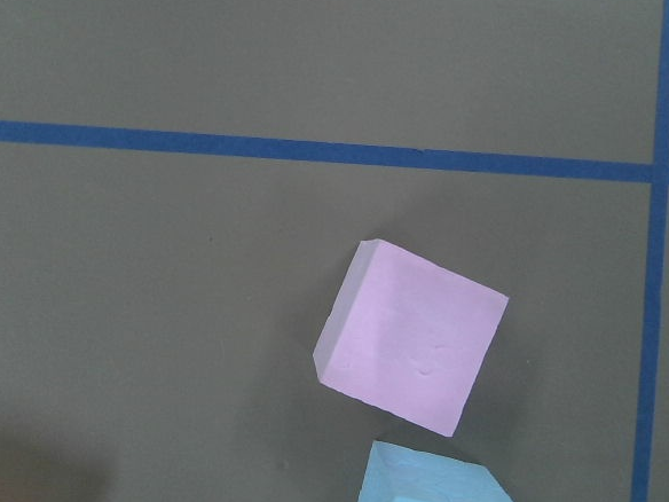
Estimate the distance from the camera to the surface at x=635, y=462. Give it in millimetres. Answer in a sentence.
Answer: The photo places the surface at x=635, y=462 at a depth of 286 mm.
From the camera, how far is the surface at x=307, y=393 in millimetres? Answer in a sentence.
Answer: The z-distance from the camera to the surface at x=307, y=393 is 271 mm.
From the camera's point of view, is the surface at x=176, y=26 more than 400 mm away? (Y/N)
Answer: N
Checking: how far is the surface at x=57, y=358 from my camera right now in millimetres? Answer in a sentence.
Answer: The distance between the camera and the surface at x=57, y=358 comes out to 261 mm.
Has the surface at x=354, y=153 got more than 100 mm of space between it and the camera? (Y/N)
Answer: Y
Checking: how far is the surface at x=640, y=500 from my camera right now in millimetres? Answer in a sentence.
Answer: Looking through the camera, the surface at x=640, y=500 is about 287 mm away.
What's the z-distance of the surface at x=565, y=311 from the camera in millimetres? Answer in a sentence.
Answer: The estimated depth of the surface at x=565, y=311 from the camera is 281 mm.
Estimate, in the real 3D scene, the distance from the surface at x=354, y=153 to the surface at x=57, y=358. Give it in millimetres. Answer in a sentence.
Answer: The distance from the surface at x=354, y=153 to the surface at x=57, y=358 is 177 mm.
